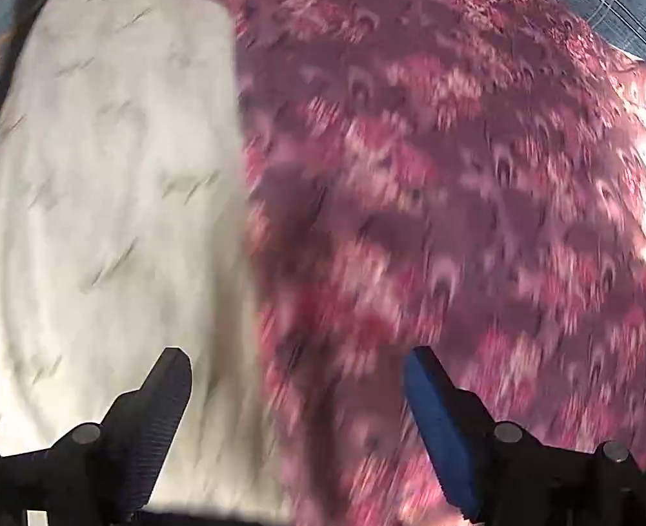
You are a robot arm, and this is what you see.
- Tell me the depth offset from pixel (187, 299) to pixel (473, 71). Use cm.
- 7.5 cm
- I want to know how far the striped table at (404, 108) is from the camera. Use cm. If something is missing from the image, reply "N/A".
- N/A
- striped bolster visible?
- no
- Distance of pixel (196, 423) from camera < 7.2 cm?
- no
